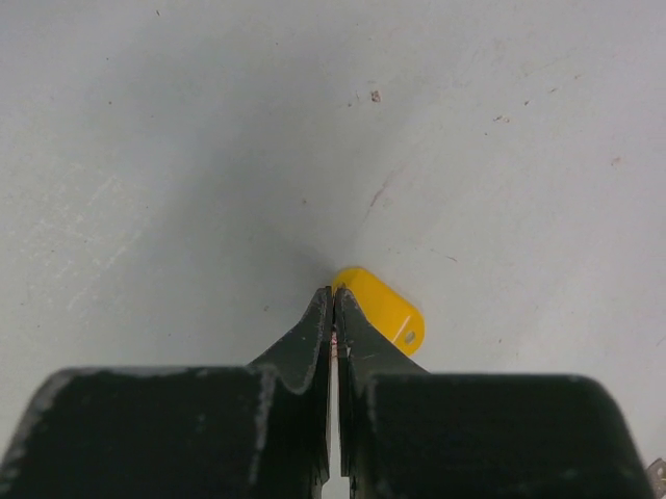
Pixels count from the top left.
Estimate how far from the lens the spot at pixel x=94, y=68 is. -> Its depth is about 11.8 cm.
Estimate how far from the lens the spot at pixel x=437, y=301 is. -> Its depth is about 17.8 cm.
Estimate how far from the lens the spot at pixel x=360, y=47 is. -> Its depth is about 14.6 cm.
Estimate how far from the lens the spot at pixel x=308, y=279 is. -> Its depth is about 15.4 cm.
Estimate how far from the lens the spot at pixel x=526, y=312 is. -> Its depth is about 20.0 cm.
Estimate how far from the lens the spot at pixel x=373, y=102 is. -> Its depth is about 15.1 cm.
